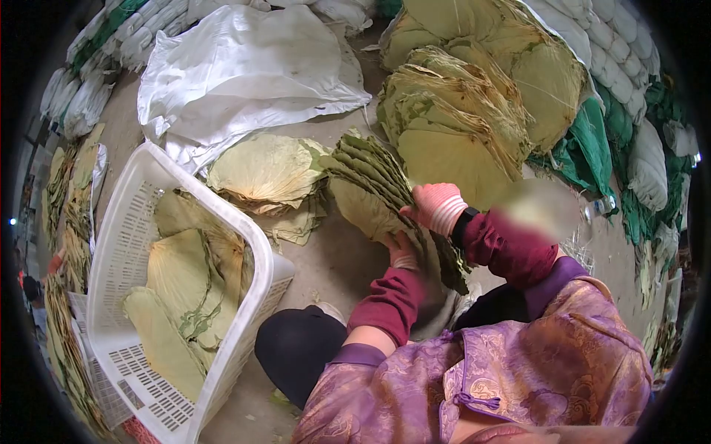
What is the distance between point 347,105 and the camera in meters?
0.812

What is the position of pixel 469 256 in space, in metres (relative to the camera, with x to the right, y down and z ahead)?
(0.177, 0.059, 0.336)

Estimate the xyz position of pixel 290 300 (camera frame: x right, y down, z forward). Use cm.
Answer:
(-22.2, 26.2, 67.9)

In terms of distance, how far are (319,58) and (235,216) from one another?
832 mm

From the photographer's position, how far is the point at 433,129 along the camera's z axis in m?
0.637

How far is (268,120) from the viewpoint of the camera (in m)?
0.800

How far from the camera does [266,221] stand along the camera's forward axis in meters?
0.706

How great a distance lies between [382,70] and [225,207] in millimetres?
920

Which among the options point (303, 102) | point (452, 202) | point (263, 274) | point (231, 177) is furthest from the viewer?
point (303, 102)

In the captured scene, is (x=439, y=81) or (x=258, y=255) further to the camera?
(x=439, y=81)

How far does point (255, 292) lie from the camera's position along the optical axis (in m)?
0.313

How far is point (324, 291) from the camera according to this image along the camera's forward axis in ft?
2.276

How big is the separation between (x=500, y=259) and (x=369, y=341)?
0.245 metres

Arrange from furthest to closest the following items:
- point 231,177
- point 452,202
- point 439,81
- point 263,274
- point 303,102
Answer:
point 303,102 → point 231,177 → point 439,81 → point 452,202 → point 263,274

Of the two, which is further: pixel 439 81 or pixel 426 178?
pixel 426 178

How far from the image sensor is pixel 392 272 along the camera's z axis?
44.0 centimetres

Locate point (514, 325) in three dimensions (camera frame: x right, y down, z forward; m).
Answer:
(0.226, 0.155, 0.250)

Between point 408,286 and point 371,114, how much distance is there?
0.667m

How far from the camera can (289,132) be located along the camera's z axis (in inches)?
32.28

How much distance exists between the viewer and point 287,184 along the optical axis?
68.1 cm

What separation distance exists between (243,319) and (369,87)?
3.029 ft

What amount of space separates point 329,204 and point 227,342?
537mm

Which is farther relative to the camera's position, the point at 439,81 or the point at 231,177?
the point at 231,177
